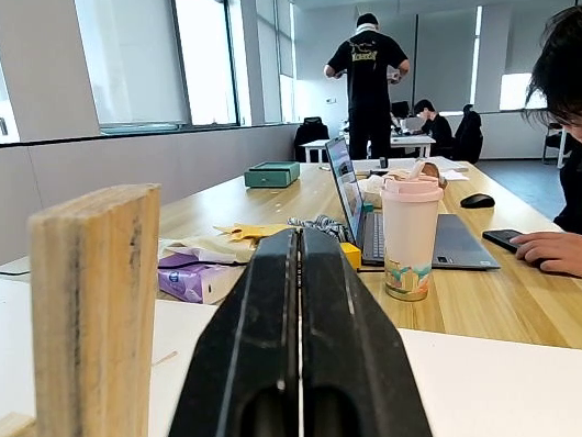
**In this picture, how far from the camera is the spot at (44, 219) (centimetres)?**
About 6.2 cm.

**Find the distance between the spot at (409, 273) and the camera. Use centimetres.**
About 48.8 cm.

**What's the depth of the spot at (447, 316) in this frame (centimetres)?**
About 46.0 cm.

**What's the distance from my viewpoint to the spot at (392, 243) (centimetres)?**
About 48.3 cm.

